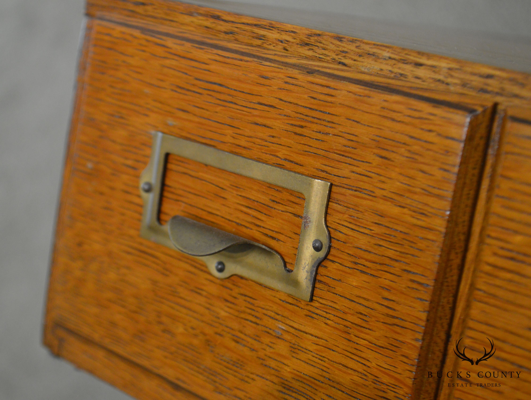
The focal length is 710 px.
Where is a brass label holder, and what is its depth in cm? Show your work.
Pixel: (226, 243)
Edges: (140, 175), (322, 259)
Span in the image = sqrt((322 - 140)^2 + (259 - 175)^2) = 200 px
Actual span: about 7.2 cm
Depth = focal length * actual span / span in the image = 710 * 7.2 / 200 = 25.6 cm
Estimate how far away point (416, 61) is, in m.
0.227
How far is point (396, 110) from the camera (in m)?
0.229
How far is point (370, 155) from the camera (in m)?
0.233
